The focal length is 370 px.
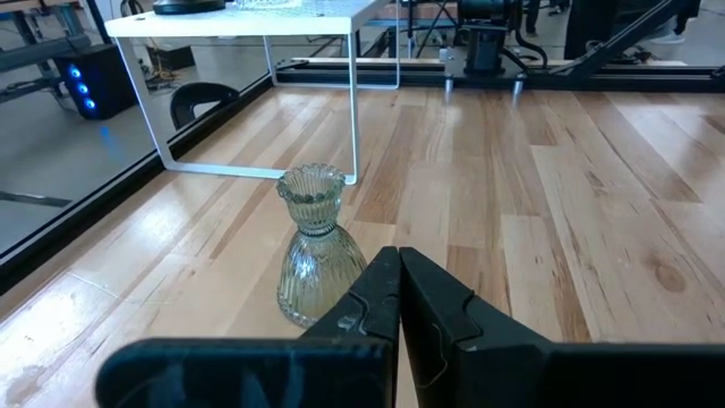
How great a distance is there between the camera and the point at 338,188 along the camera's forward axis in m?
0.207

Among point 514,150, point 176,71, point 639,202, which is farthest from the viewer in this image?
point 176,71

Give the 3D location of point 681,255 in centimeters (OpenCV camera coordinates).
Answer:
(24.2, 3.6, 27.8)

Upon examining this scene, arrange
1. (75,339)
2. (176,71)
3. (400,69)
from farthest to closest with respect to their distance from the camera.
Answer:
(176,71) → (400,69) → (75,339)

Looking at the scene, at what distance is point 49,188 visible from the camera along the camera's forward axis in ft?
6.956

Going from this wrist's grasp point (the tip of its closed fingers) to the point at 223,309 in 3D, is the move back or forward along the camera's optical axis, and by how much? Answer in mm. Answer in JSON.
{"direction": "forward", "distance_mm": 143}

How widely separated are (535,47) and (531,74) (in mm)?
64

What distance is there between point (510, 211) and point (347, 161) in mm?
185

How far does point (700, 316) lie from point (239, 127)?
1.690ft

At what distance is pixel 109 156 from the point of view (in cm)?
242.9

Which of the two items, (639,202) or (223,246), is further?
(639,202)

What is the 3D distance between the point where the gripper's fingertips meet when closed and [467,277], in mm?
175

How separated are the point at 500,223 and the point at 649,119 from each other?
13.09 inches

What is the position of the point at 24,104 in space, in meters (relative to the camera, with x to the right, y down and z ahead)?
(-3.023, -0.918, 3.227)

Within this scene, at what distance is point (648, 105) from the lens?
0.515m

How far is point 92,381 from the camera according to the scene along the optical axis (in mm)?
213

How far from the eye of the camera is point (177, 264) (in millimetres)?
291

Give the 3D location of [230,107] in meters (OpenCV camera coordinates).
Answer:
(-0.199, -0.150, 0.543)

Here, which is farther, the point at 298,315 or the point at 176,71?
the point at 176,71

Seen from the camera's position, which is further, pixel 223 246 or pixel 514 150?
pixel 514 150

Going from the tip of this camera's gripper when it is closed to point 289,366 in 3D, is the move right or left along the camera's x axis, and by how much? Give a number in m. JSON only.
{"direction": "left", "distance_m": 0.017}

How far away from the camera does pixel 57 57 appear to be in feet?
9.128

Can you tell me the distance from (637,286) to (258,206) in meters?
0.315

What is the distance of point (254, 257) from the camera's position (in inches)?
11.63

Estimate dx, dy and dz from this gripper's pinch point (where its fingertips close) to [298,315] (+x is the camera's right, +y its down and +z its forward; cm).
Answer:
(-5.3, 5.1, 12.9)

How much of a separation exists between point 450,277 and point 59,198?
8.512ft

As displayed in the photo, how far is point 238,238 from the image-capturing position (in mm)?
315
